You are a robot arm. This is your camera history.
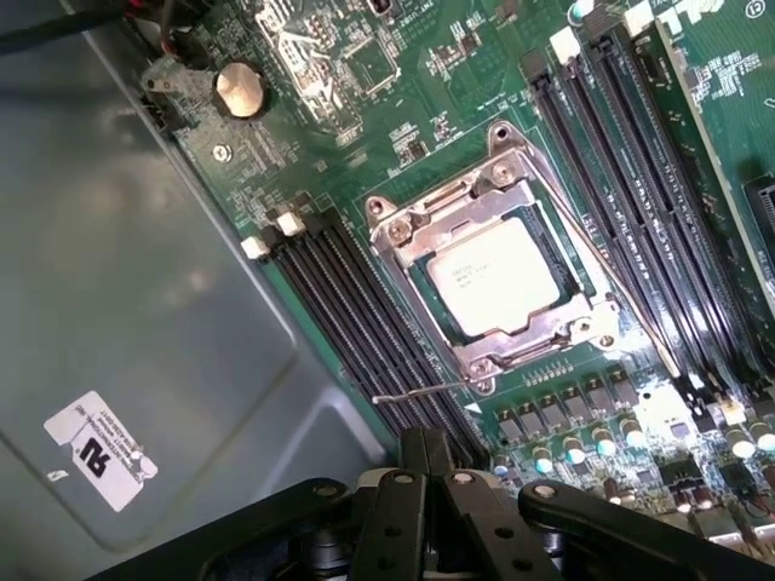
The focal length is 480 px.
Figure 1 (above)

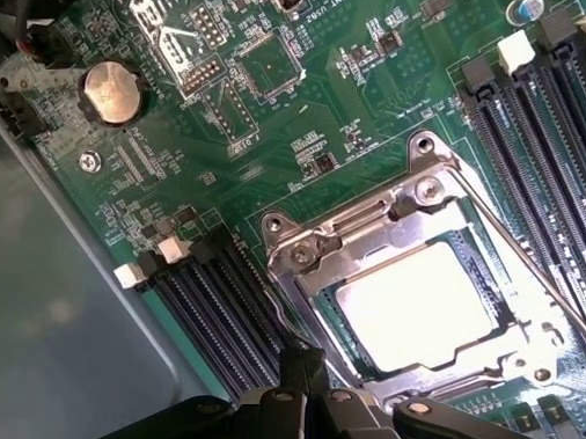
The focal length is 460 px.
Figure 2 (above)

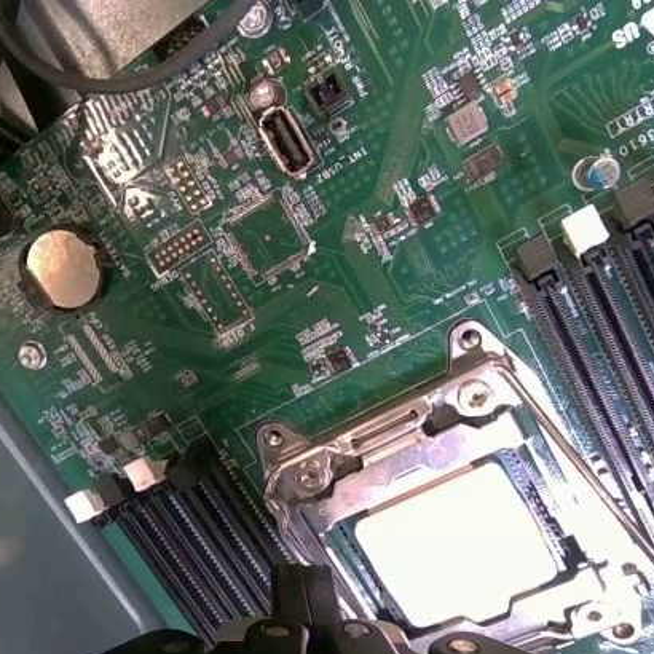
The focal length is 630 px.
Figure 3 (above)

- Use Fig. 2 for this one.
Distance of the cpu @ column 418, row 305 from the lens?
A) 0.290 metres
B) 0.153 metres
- B
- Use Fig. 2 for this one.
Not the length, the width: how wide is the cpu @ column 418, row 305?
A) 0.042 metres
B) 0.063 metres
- A
